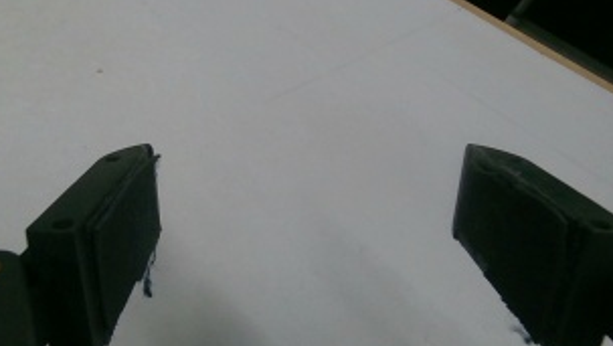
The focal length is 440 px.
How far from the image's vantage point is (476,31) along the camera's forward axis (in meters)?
0.374

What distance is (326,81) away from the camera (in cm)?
24.0

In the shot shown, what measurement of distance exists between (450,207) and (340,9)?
17.9cm

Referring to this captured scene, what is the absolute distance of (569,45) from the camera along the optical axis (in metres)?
1.421

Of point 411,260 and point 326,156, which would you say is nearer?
point 411,260

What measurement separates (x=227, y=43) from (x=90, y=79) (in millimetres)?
80

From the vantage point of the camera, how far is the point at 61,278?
0.063 meters

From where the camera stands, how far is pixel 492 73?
0.320 metres

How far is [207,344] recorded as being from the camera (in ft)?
0.400

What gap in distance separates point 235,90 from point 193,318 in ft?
0.380

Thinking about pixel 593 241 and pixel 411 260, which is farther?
pixel 411 260

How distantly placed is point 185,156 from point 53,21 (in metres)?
0.103

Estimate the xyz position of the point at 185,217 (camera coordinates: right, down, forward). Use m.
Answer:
(-0.042, 0.015, 0.148)

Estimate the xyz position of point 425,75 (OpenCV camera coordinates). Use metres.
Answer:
(0.075, -0.062, 0.285)

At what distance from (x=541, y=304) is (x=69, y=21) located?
219 mm

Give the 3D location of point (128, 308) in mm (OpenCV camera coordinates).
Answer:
(-50, 38, 121)

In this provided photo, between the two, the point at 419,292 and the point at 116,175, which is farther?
the point at 419,292

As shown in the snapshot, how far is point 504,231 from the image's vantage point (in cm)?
8.8

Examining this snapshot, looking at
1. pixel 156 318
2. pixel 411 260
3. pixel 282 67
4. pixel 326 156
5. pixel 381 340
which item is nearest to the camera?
pixel 156 318

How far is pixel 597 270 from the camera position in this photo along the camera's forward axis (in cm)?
7.2

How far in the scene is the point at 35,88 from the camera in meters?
0.164

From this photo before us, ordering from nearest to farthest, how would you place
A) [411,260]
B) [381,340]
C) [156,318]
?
[156,318] → [381,340] → [411,260]

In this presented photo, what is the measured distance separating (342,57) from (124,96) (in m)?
0.136
